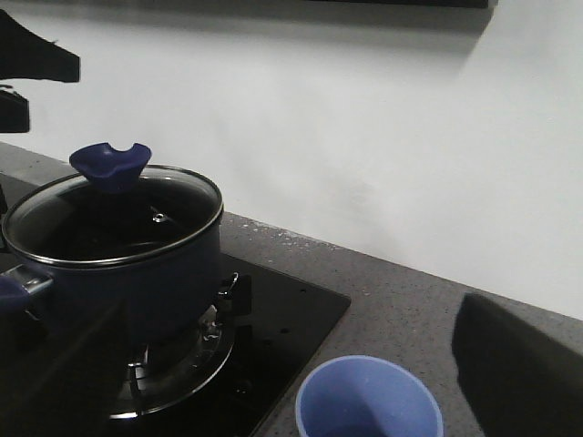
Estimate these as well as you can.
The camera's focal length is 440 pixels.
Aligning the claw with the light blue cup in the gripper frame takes 4.3 cm to the right and 15.2 cm down.
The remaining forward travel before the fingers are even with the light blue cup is 13.8 cm.
